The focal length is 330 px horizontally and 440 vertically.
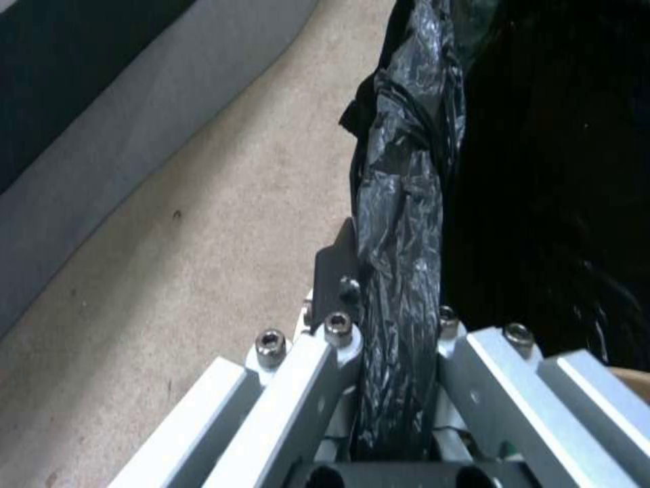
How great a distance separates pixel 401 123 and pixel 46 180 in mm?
627

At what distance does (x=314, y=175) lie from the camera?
575 mm

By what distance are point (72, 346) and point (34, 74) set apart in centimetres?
29.8

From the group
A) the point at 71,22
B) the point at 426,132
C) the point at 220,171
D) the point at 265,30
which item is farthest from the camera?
the point at 265,30

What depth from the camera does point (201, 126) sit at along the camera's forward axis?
71.9 centimetres

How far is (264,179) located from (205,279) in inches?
6.80

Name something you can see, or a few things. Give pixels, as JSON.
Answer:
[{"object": "black bag", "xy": [406, 204]}]

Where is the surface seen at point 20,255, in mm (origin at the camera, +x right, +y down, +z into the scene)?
(-500, 10, 538)

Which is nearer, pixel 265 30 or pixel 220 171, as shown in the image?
pixel 220 171

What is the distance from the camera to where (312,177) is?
22.62 inches

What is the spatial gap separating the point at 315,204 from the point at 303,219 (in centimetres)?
2.9

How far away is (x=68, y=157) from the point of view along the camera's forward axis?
543mm

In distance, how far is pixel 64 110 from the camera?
47.8 centimetres

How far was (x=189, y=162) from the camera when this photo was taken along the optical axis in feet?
2.213

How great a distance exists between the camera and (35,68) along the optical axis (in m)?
0.431

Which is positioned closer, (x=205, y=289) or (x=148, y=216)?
(x=205, y=289)

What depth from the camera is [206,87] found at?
69.1 cm

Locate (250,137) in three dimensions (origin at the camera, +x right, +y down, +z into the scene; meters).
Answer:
(-0.148, -0.165, 0.665)
